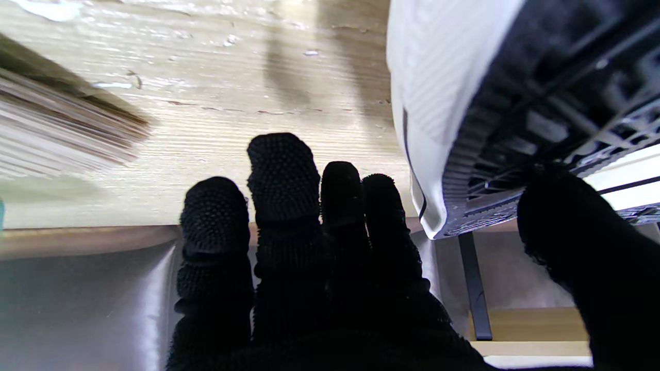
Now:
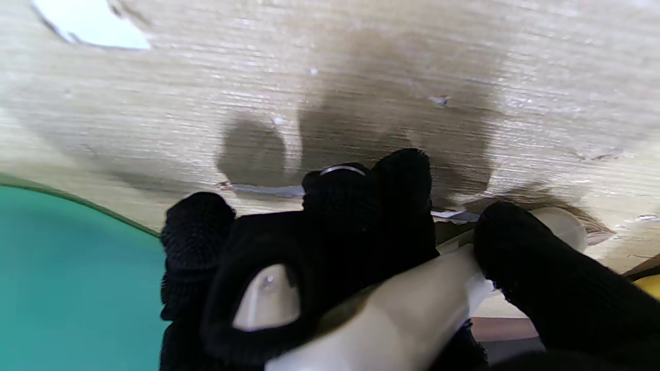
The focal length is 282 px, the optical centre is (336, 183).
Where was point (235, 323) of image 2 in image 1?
moved
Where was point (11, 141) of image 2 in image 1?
out of view
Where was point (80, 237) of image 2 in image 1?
out of view
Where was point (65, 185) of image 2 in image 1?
out of view
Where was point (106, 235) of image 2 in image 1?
out of view
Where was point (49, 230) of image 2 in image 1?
out of view
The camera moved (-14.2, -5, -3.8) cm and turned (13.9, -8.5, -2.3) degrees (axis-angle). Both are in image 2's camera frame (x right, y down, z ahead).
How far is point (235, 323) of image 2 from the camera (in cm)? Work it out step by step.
Same point in image 1: it moved, so can't triangulate
Depth by eye ≈ 5.4 cm
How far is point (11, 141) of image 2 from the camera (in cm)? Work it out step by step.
Same point in image 1: out of view, so can't triangulate
Depth by eye ≈ 9.0 cm
